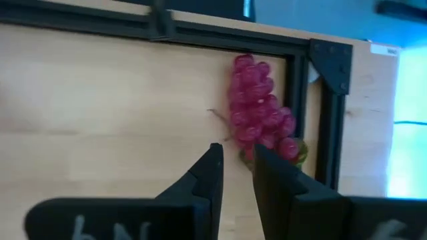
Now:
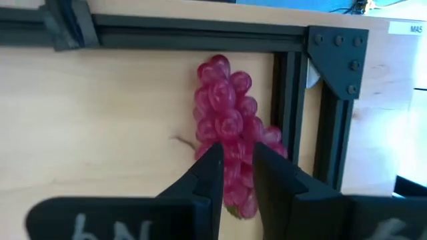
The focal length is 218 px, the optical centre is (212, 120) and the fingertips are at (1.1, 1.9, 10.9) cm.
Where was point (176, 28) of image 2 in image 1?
[223, 33]
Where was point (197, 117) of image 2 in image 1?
[229, 94]
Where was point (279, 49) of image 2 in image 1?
[289, 53]
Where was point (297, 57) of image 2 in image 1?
[302, 59]
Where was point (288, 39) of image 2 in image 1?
[295, 46]
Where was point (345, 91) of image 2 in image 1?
[338, 87]
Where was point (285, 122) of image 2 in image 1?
[293, 107]
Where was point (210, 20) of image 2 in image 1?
[244, 29]
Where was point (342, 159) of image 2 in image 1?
[339, 145]
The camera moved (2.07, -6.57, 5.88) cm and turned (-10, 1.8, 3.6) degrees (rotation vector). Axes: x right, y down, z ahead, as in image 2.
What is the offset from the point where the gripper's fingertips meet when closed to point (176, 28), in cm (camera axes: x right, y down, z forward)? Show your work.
Same point in image 1: (223, 33)
Lens distortion: small
Without the rotation = (223, 33) rotated by (10, -1.8, -3.6) degrees = (210, -15)
Parallax in y = -15 - 28 = -43 px
Pixels from centre = -15 - 120 = -135 px
Depth = (focal length * move down - pixels from centre * move ahead) / parallax = (218 * (-6.57) - (-135) * 5.88) / (-43) = (-1432.26 - (-793.8)) / (-43) = -638.46 / (-43) = 14.8 cm
Right of the camera = (x - centre x) * depth / focal length = (176 - 212) * 14.8 / 218 = -2.4 cm
Down from the camera = (y - centre y) * depth / focal length = (28 - 120) * 14.8 / 218 = -6.2 cm
From the fingertips = (right, down, depth) - fingertips = (-2.4, -6.2, 14.8) - (1.1, 1.9, 10.9) = (-3.5, -8.1, 3.9) cm
If I closed now, would that point be between the fingertips? no
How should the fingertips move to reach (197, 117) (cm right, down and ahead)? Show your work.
Same point in image 1: (229, 94)
Lens distortion: small
Without the rotation = (229, 94) rotated by (10, -1.8, -3.6) degrees = (220, 53)
Parallax in y = 53 - 117 = -64 px
Pixels from centre = 53 - 120 = -67 px
Depth = (focal length * move down - pixels from centre * move ahead) / parallax = (218 * (-6.57) - (-67) * 5.88) / (-64) = (-1432.26 - (-393.96)) / (-64) = -1038.3 / (-64) = 16.2 cm
Right of the camera = (x - centre x) * depth / focal length = (197 - 212) * 16.2 / 218 = -1.1 cm
Down from the camera = (y - centre y) * depth / focal length = (117 - 120) * 16.2 / 218 = -0.2 cm
From the fingertips = (right, down, depth) - fingertips = (-1.1, -0.2, 16.2) - (1.1, 1.9, 10.9) = (-2.2, -2.1, 5.3) cm
If I closed now, would that point be between the fingertips? no
